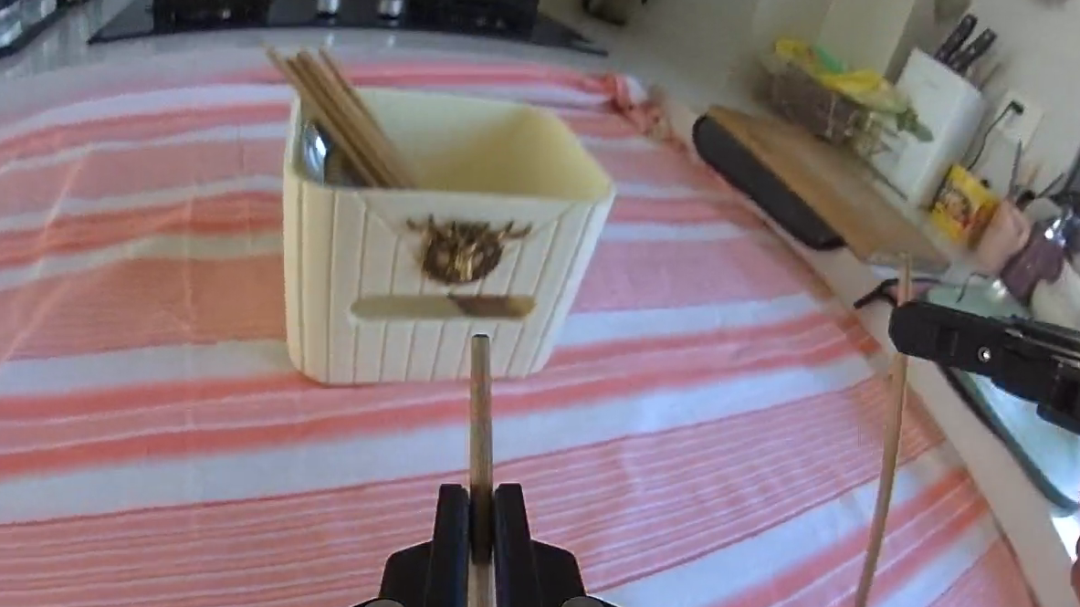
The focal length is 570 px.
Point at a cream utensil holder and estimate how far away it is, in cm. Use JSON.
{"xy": [395, 278], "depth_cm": 26.2}
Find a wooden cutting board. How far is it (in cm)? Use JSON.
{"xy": [832, 180], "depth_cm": 55.6}
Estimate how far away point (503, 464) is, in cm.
29.3
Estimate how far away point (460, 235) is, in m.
0.249
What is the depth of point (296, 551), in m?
0.236
